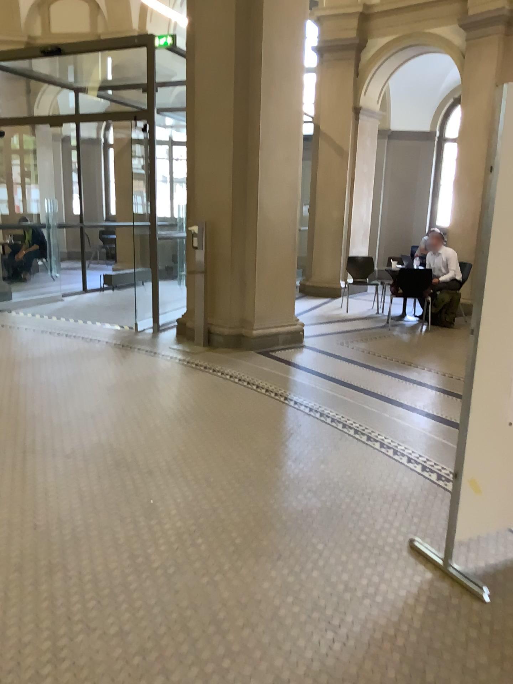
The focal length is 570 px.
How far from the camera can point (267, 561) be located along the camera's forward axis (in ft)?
8.05

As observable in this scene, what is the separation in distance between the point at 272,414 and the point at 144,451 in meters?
1.11

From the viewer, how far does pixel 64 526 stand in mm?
2666

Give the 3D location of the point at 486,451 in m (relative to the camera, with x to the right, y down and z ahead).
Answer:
(0.95, 0.46, 2.37)

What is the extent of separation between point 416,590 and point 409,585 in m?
0.04

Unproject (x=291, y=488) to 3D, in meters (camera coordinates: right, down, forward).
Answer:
(0.18, 0.81, 3.10)

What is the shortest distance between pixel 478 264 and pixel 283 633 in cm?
156

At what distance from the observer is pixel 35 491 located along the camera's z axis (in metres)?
2.99

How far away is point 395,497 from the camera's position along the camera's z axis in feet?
9.96

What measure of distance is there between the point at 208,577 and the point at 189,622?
270mm

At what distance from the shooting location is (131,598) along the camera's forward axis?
219cm

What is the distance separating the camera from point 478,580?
94.0 inches

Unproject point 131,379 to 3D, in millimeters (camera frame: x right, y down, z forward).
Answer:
(-1094, 341, 4906)

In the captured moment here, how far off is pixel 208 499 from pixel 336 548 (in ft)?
2.42

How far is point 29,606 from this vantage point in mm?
2141

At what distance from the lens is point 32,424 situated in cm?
388

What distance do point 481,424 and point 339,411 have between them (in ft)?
6.75

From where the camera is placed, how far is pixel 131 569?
237 cm
